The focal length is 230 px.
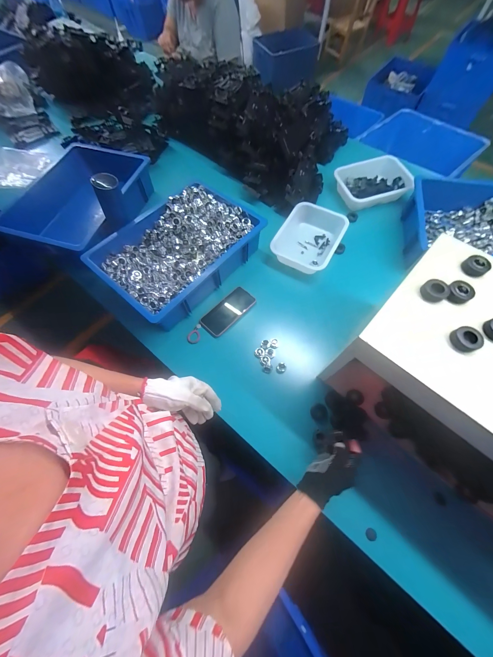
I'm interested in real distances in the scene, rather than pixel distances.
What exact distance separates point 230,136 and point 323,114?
1.500 ft

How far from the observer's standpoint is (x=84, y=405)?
0.817 ft

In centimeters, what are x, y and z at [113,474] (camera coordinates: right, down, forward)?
(-13.6, 14.9, 23.5)

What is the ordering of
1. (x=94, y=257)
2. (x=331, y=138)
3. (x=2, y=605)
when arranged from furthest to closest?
(x=331, y=138), (x=94, y=257), (x=2, y=605)

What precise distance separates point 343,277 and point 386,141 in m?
1.503

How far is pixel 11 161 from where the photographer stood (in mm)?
1080

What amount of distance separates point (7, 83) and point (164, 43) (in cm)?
95.3

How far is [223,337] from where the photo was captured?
0.667 meters

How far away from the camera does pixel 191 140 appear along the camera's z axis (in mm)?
1063

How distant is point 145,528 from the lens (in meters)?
0.241

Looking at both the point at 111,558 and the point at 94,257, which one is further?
the point at 94,257

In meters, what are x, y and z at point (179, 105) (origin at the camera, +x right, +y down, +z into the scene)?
(-0.299, -0.990, 1.025)

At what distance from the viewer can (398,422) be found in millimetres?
526

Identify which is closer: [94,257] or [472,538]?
[472,538]

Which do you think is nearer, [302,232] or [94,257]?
[94,257]

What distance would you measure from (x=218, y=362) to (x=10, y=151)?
148.2cm

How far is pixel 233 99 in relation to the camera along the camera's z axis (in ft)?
2.875

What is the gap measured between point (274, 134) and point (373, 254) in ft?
1.754

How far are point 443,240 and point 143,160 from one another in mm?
986

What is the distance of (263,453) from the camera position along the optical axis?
53.7 centimetres

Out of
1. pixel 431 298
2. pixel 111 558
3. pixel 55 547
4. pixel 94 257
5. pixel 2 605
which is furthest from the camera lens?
pixel 94 257

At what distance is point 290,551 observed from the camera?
329 mm

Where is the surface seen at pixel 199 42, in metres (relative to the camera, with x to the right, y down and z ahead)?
(-0.326, -1.967, 1.584)
